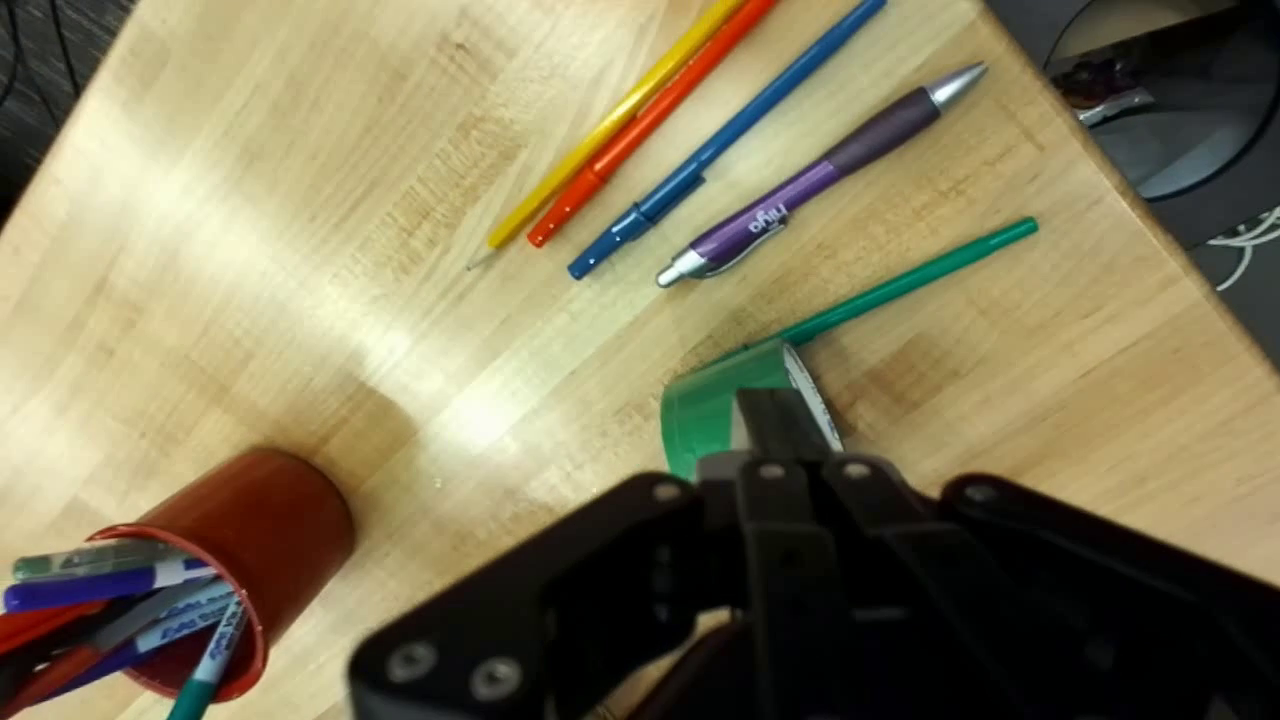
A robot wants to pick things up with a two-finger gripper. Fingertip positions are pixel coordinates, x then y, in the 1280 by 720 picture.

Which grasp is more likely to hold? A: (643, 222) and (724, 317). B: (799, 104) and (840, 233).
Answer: B

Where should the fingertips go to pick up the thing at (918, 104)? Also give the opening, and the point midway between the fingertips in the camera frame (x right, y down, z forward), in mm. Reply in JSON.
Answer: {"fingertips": [[780, 146], [832, 217]], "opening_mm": 33, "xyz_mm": [63, -68, 278]}

